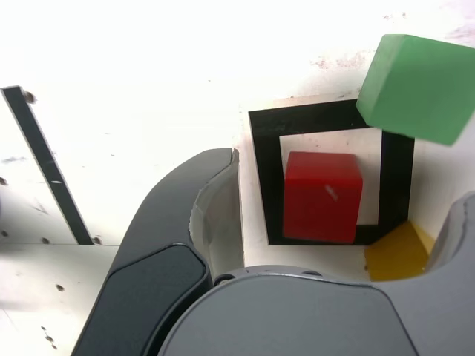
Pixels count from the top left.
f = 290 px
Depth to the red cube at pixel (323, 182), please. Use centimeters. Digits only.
15.3

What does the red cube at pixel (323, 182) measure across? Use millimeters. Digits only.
40

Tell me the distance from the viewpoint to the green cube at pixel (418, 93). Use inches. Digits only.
4.9

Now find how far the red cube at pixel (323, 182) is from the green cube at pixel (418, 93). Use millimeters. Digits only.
58

